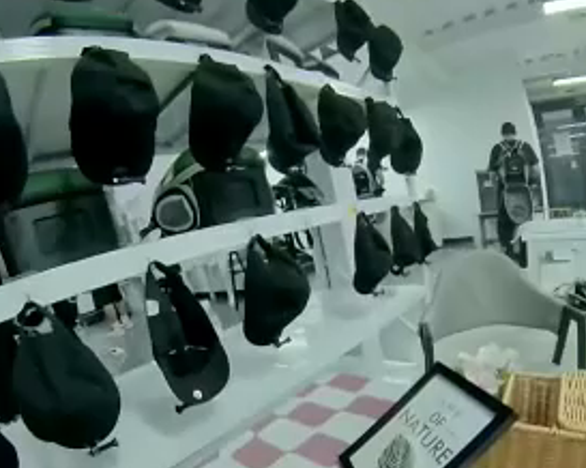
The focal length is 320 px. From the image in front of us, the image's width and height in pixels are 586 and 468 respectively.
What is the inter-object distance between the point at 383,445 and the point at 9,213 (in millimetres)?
782

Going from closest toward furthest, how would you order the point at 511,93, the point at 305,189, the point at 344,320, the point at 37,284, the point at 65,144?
the point at 37,284
the point at 65,144
the point at 344,320
the point at 305,189
the point at 511,93

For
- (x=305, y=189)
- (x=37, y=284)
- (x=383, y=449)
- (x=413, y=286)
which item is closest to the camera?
(x=383, y=449)

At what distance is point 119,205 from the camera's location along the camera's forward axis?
0.730m

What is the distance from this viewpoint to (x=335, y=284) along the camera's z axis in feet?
5.930

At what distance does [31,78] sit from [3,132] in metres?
0.238

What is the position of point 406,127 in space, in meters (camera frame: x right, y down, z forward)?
(0.437, -0.424, 1.288)

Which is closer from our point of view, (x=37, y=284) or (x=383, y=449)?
(x=383, y=449)

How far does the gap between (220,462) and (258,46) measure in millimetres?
1126

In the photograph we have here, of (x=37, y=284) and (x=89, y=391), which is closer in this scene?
(x=89, y=391)

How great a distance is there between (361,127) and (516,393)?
2.681ft

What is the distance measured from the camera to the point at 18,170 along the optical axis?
0.410m

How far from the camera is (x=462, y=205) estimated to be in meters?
4.288

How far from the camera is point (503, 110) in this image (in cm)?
380.7

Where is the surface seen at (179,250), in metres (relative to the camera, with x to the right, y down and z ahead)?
(-0.211, 0.024, 0.592)

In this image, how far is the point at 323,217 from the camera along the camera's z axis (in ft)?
3.057

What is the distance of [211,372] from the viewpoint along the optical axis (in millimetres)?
550

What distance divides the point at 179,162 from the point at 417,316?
3.942ft

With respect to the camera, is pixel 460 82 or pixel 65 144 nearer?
pixel 65 144

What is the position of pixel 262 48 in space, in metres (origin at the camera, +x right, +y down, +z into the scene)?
(-0.083, -0.584, 1.015)

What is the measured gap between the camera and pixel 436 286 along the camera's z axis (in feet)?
3.528

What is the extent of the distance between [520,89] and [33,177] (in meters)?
4.768

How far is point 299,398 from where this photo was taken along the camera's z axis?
23.30 inches
